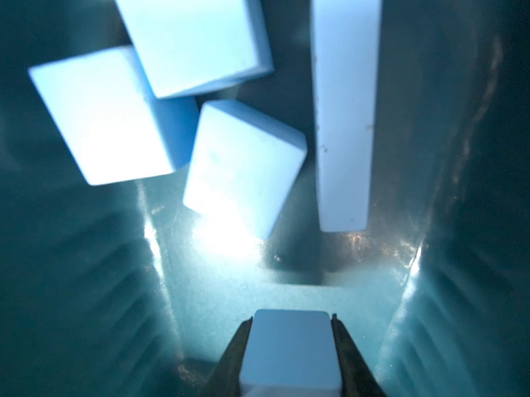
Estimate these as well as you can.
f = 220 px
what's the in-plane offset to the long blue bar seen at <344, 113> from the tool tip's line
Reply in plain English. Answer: It needs 14 mm right and 82 mm up.
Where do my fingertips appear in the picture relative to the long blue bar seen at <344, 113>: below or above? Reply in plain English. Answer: In the picture, the fingertips are below the long blue bar seen at <344, 113>.
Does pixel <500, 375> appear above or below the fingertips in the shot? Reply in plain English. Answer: In the shot, pixel <500, 375> is below the fingertips.
